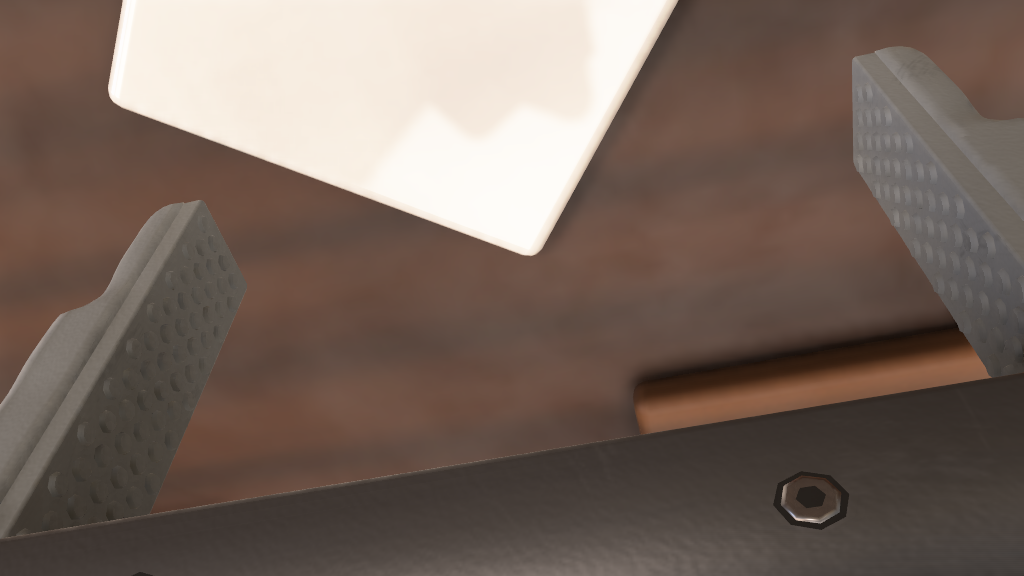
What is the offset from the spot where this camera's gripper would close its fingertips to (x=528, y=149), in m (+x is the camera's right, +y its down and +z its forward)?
(0.002, -0.011, 0.034)

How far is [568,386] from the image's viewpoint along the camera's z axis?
237mm

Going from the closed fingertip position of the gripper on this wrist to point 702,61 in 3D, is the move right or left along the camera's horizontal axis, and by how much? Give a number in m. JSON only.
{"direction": "right", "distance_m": 0.038}

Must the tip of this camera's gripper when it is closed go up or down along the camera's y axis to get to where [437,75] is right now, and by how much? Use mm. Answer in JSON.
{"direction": "up", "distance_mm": 24}

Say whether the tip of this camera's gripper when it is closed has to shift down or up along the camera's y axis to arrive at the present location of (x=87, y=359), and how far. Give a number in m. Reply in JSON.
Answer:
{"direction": "down", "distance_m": 0.028}

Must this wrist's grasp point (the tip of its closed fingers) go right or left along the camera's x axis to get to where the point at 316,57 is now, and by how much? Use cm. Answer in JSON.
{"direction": "left", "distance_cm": 4.1}

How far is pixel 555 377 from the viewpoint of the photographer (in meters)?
0.235

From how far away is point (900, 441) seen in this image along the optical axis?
0.198ft

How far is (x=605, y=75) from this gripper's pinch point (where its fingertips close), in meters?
0.038

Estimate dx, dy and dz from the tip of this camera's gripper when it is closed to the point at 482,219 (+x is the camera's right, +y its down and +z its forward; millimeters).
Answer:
(-8, 3, 45)

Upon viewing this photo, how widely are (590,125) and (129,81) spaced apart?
0.095 meters

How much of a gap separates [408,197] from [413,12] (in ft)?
0.136

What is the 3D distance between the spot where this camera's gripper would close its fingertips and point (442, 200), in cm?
4.5

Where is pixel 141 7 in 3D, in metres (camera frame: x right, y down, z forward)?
(-0.072, -0.054, 0.169)

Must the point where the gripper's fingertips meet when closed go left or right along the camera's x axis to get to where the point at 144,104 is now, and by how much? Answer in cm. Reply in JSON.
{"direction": "left", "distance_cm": 7.8}

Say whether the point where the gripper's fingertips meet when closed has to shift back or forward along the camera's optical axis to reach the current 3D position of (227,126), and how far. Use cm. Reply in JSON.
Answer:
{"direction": "forward", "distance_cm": 3.2}

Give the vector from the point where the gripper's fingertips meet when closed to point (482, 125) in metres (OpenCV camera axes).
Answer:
(-0.008, -0.015, 0.031)

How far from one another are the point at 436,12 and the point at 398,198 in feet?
0.141

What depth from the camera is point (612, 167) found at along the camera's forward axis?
0.197 metres

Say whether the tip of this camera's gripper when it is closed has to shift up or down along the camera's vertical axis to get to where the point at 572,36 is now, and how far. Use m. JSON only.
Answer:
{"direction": "up", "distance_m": 0.031}
